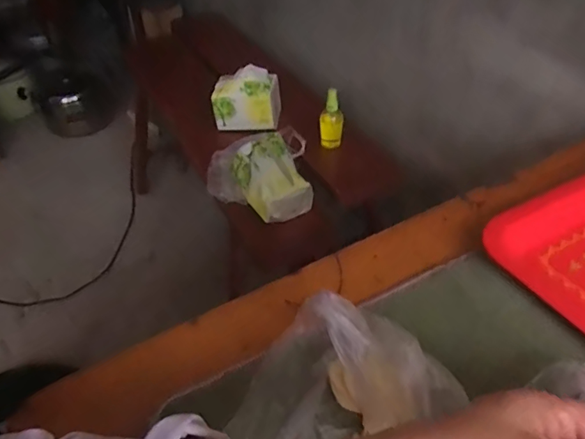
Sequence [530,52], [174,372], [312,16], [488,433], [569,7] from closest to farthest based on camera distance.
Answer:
[488,433]
[174,372]
[569,7]
[530,52]
[312,16]

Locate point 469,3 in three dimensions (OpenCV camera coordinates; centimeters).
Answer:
(33.8, -41.2, 93.8)

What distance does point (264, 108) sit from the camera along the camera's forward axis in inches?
40.91

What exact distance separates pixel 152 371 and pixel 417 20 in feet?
3.04

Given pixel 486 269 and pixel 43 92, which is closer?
pixel 486 269

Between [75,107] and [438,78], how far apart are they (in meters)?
1.43

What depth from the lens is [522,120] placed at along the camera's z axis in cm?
87.8

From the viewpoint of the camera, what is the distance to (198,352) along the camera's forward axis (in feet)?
1.45

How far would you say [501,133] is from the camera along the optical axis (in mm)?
908

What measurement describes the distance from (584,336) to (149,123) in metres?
1.39

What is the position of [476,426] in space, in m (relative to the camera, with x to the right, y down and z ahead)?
(0.073, 0.082, 0.191)

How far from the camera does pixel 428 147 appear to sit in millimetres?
1006

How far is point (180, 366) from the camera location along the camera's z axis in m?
0.43

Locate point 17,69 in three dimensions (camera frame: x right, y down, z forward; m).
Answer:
(-0.993, -0.542, 1.817)

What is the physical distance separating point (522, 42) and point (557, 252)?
0.53 m

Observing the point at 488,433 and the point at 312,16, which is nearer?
the point at 488,433

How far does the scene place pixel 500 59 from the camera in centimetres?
90.2

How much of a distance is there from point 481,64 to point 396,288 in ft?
2.12

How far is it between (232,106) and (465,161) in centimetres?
48.8

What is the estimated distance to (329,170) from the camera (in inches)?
41.35

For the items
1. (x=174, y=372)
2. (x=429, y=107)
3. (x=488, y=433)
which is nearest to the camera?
(x=488, y=433)

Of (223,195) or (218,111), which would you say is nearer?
(223,195)

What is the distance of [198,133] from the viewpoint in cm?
161.0
